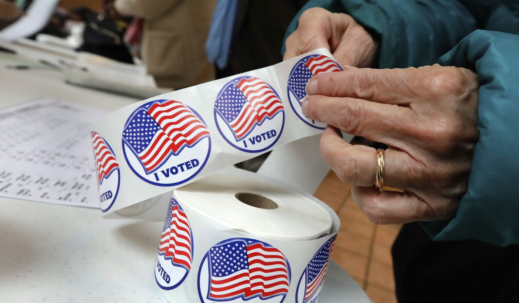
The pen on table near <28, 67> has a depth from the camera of 1488 millimeters.
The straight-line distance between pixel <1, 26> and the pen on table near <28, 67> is 437 millimeters.
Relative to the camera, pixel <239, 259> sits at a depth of 530 millimeters.
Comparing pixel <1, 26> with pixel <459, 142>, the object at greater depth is pixel <1, 26>.
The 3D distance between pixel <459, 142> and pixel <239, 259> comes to 246 millimeters.
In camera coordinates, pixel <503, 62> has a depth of 506 millimeters.
